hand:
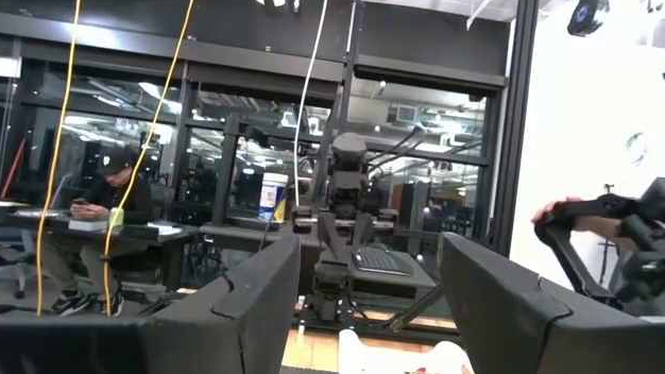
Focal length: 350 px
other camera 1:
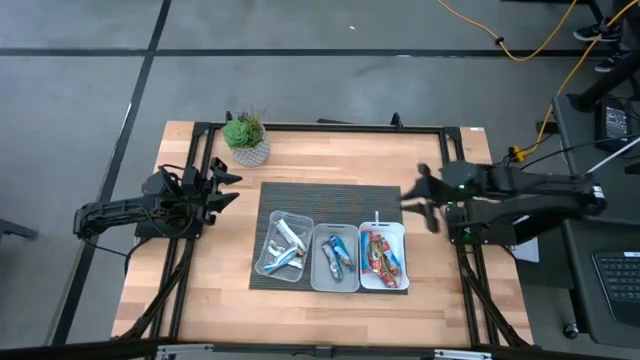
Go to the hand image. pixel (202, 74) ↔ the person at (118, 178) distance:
1.02 metres
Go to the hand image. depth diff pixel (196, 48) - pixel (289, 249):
2.50 metres
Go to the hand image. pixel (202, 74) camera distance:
2.64 metres
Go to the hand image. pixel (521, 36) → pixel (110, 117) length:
3.52 metres
